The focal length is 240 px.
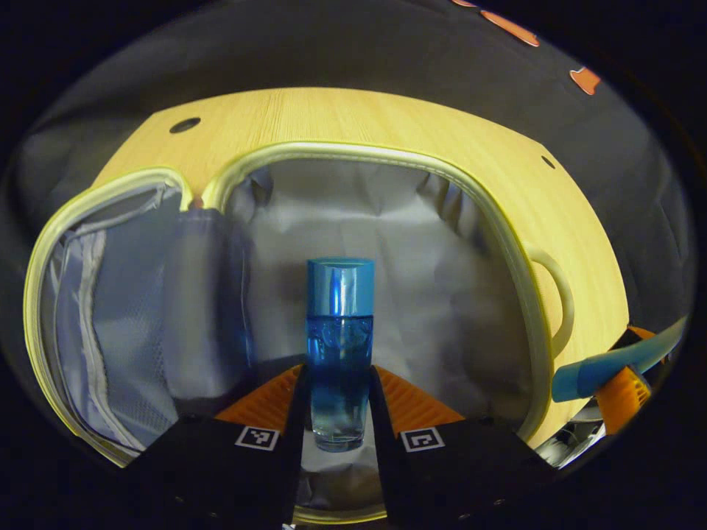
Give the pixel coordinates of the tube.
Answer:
(612,361)

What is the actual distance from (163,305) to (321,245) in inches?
5.40

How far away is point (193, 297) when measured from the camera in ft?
0.33

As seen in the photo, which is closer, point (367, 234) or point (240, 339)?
point (240, 339)

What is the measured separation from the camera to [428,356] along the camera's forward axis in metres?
0.17

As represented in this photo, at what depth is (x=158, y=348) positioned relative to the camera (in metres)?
0.10

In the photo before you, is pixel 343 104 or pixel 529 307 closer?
pixel 529 307

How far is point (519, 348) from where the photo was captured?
0.14m

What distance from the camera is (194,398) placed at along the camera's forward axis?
78mm

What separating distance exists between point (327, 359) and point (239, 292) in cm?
7.5

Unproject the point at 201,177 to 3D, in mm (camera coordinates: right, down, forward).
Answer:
(-177, -120, 218)

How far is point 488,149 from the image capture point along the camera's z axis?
35.8 cm

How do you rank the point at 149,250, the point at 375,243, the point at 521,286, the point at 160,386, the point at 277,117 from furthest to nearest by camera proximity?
the point at 277,117, the point at 375,243, the point at 521,286, the point at 149,250, the point at 160,386

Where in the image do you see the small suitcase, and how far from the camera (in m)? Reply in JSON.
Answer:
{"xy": [384, 151], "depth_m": 0.177}

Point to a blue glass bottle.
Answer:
(340, 331)

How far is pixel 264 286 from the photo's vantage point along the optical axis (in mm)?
174

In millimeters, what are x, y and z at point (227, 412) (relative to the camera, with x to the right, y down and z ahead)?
(-54, 73, 72)

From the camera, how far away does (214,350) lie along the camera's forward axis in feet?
0.31

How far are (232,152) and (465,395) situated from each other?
0.40 meters
